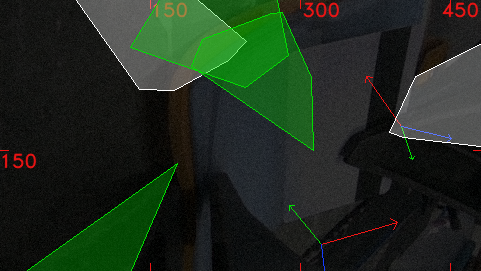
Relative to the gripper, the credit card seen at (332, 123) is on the right.
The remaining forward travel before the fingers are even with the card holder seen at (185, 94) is 1.0 cm.
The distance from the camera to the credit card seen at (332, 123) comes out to 18.1 cm.
